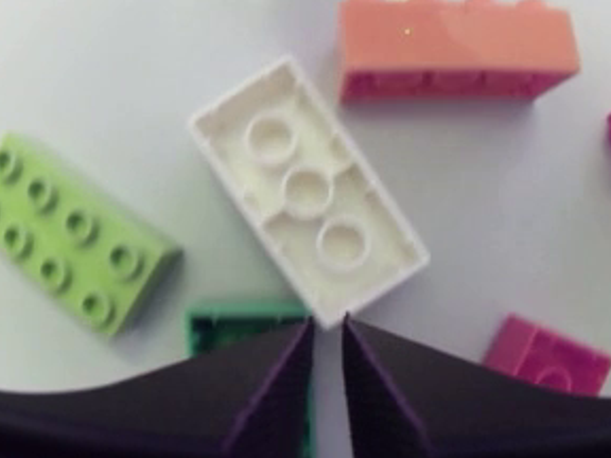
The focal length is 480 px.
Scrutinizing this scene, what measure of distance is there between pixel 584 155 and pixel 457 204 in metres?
0.048

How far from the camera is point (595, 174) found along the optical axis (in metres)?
0.136

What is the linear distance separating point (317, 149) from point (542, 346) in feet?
0.265

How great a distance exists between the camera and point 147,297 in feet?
0.443

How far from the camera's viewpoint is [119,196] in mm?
140

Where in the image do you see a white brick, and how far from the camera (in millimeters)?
(310,194), 117 millimeters

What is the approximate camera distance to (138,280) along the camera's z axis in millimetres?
121

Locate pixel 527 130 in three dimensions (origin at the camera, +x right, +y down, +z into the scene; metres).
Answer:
(0.069, -0.030, 0.136)

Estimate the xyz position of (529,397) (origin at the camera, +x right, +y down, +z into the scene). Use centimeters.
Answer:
(3.2, 2.5, 6.1)

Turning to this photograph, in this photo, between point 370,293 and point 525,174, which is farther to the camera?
point 525,174

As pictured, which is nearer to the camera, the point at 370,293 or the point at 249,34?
the point at 370,293

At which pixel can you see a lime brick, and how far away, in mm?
(71, 230), 120 mm

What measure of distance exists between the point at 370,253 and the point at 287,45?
68 mm

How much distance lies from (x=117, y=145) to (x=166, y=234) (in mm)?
32

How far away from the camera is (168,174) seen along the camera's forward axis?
13.9 centimetres

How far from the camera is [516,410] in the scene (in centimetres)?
5.6

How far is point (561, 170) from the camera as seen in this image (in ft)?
0.447

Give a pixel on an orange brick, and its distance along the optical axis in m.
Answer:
[457,47], 0.106 m

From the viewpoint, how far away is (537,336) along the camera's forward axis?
0.382 ft

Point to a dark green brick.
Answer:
[234, 319]
